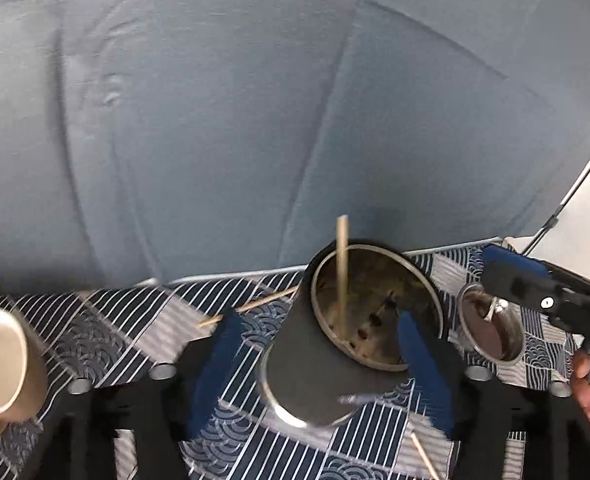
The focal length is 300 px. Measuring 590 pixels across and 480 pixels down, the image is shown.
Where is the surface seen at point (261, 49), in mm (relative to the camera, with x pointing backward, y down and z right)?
(-171, -125, -24)

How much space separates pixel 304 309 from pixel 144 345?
201 mm

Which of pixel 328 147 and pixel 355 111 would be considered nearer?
pixel 355 111

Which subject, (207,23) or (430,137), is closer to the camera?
(207,23)

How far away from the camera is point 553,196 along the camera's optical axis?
52.6 cm

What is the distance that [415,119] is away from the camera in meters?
0.253

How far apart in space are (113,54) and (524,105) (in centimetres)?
43.0

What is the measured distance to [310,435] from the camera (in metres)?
0.253

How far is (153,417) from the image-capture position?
0.186 ft

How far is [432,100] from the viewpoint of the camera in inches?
9.47

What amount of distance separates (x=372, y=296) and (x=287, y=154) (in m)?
0.138

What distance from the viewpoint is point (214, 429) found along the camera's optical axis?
23.6cm

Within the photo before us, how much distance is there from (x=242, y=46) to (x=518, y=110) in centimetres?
33.4

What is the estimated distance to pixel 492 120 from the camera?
0.280m

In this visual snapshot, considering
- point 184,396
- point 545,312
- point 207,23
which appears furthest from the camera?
point 207,23

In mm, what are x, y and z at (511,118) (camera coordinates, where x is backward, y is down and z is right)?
(-286, -154, 268)

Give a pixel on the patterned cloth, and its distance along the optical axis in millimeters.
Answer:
[123,324], 278 millimeters

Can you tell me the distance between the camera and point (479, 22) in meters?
0.179
